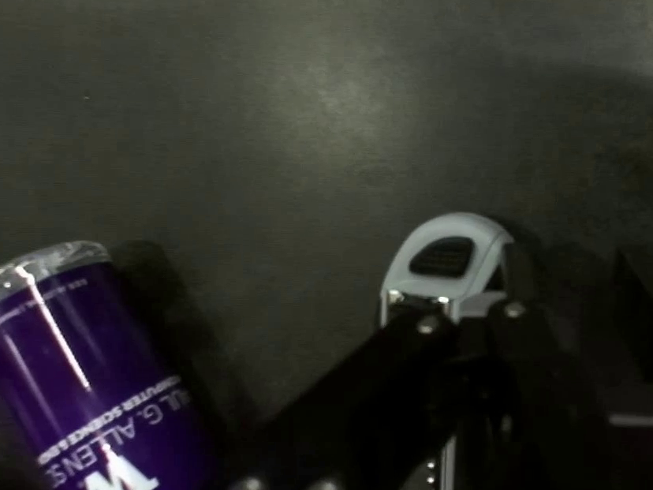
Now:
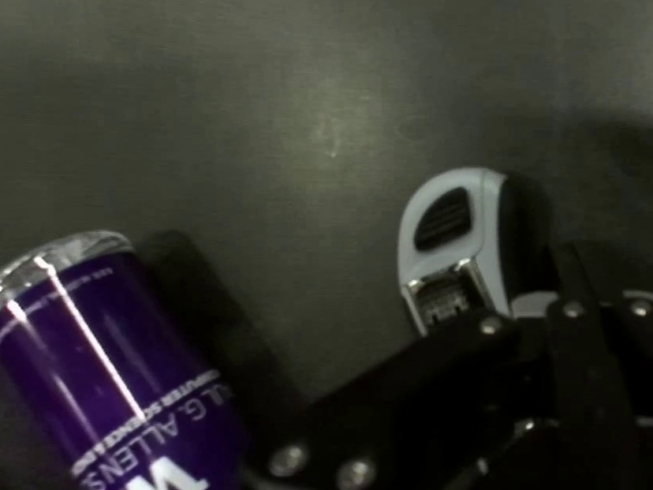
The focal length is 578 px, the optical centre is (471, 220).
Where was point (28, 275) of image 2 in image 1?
[10, 283]
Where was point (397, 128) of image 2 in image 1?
[359, 173]
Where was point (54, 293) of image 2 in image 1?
[31, 301]
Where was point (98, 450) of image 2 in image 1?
[62, 445]
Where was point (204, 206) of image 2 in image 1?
[178, 222]
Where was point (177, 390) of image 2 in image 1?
[137, 396]
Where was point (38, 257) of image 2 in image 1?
[19, 266]
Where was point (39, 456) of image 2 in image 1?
[13, 431]
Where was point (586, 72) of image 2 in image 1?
[532, 144]
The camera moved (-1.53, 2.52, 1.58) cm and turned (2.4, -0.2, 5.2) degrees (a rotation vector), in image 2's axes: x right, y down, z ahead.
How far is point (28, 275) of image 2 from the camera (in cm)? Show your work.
Same point in image 1: (10, 283)
Lens distortion: small
Without the rotation = (10, 283) rotated by (-2.4, 0.2, -5.2) degrees = (19, 349)
Disparity in y = 349 - 275 = 74 px
Pixels from centre = 349 - 220 = 129 px
Depth = (focal length × move down - pixels from centre × move ahead) / disparity = (578 × 2.52 - 129 × 1.58) / 74 = (1456.56 - 203.82) / 74 = 1252.74 / 74 = 16.9 cm
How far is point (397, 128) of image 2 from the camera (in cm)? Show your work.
Same point in image 1: (359, 173)
Lens distortion: small
Without the rotation = (359, 173) rotated by (-2.4, 0.2, -5.2) degrees = (359, 208)
Disparity in y = 208 - 128 = 80 px
Pixels from centre = 208 - 220 = -12 px
Depth = (focal length × move down - pixels from centre × move ahead) / disparity = (578 × 2.52 - (-12) × 1.58) / 80 = (1456.56 - (-18.96)) / 80 = 1475.52 / 80 = 18.4 cm
